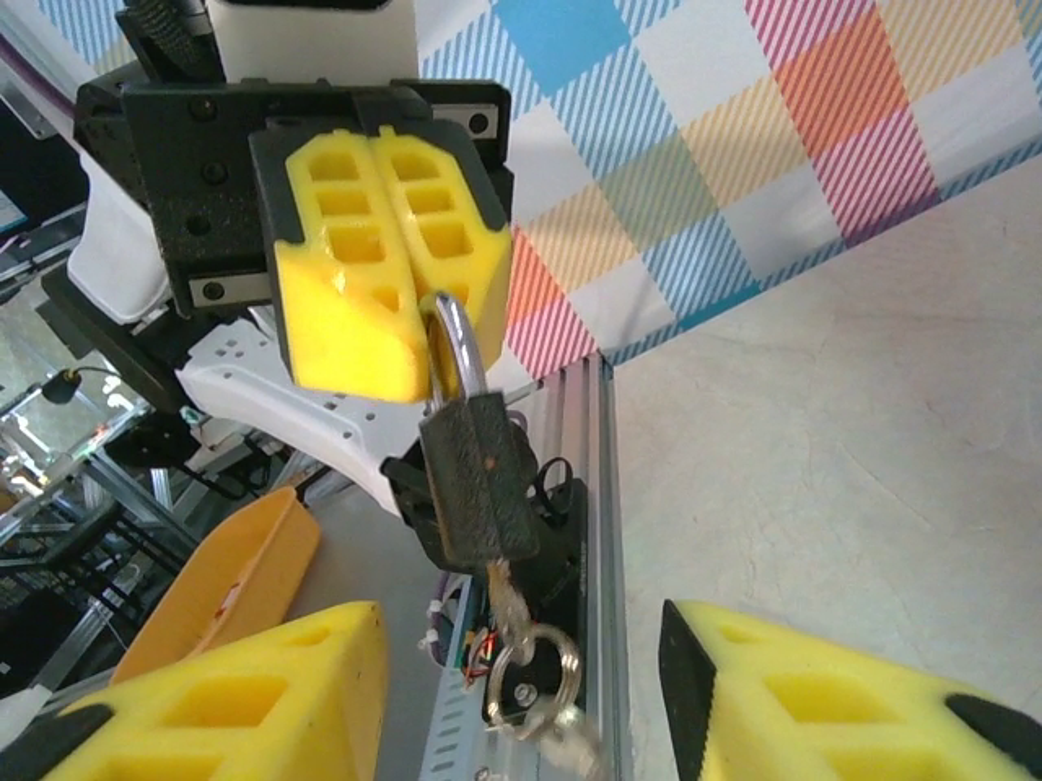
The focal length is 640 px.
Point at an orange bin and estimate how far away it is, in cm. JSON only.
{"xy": [254, 565], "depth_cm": 62.8}
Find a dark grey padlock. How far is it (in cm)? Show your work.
Pixel: (476, 475)
Edges: (460, 399), (495, 560)
Apparent size = sqrt((495 - 460)^2 + (560 - 399)^2) = 165 px
Real size: about 2.8 cm
Depth = focal length * real size / apparent size = 640 * 2.8 / 165 = 10.9 cm
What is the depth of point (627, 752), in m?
0.329
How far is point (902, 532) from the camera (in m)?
0.332
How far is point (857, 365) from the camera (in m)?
0.450
